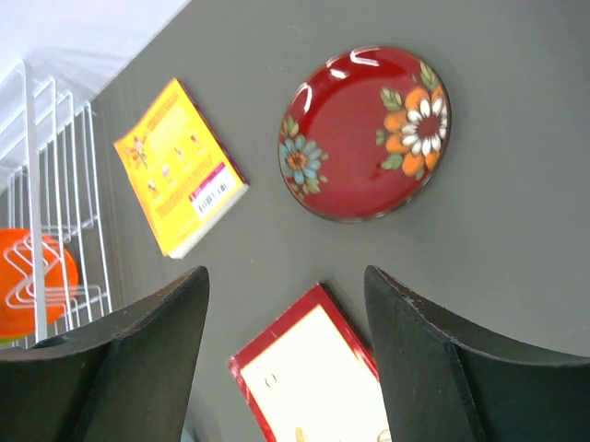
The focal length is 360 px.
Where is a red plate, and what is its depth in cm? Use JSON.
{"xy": [365, 129], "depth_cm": 32.2}
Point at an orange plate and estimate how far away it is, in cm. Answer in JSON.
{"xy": [17, 321], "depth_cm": 47.4}
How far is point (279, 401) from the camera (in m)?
0.324
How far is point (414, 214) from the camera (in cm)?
29.9
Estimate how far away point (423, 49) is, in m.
0.312
